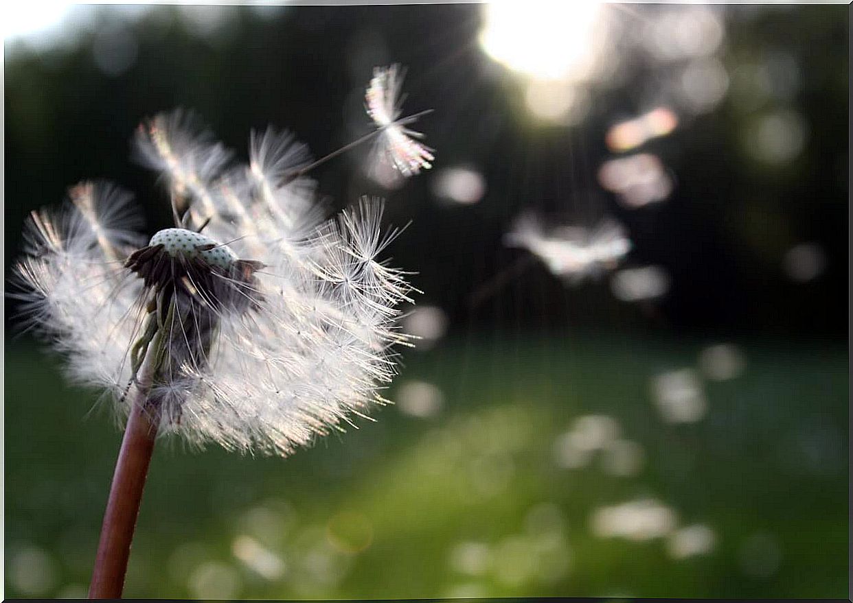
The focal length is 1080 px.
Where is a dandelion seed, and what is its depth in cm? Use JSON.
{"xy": [571, 247], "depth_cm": 12.8}
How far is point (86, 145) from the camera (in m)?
0.15
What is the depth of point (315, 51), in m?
0.14
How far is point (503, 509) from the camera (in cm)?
14.3
